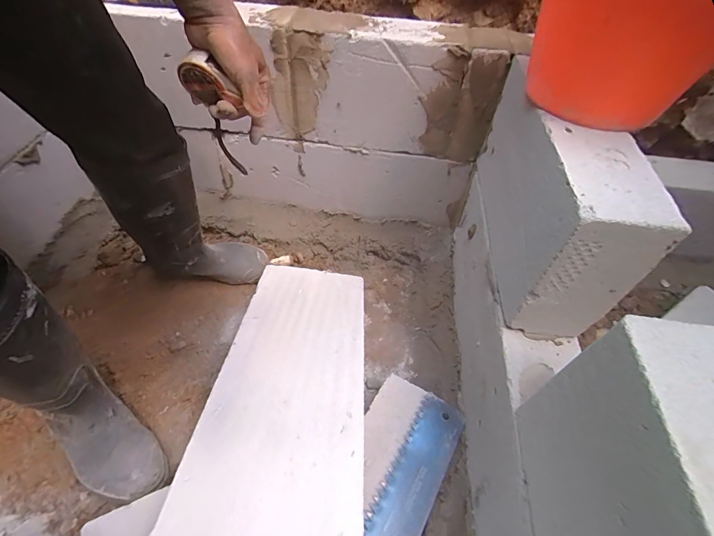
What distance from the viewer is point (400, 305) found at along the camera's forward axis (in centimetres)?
83.2

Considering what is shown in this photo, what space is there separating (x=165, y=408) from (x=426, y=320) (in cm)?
51.1

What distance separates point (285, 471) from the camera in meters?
0.40

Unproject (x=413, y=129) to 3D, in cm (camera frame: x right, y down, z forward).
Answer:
(10.5, -25.8, 69.5)

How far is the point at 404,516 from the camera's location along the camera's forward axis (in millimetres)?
488

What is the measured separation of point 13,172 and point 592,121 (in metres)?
0.94

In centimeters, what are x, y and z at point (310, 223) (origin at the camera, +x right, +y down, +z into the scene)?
(-11.1, -10.6, 88.9)

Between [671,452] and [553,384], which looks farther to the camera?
[553,384]

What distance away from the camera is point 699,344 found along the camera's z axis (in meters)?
0.26

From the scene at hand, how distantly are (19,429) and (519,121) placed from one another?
89.9 centimetres

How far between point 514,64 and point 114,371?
0.83 m

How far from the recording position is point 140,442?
56.5cm

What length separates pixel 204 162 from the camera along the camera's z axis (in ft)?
2.73

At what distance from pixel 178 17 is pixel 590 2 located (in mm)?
624

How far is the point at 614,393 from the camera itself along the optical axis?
26.6 cm

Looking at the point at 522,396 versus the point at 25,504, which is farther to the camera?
the point at 25,504

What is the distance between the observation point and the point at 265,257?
83.5cm

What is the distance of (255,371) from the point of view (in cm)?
51.6

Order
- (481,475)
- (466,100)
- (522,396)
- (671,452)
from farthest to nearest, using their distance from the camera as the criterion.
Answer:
(466,100), (481,475), (522,396), (671,452)

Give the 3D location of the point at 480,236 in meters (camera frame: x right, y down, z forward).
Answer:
(0.210, -0.054, 0.635)

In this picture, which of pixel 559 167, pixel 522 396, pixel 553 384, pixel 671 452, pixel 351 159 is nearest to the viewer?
pixel 671 452

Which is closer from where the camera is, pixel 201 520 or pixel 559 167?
pixel 201 520

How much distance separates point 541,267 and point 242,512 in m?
0.40
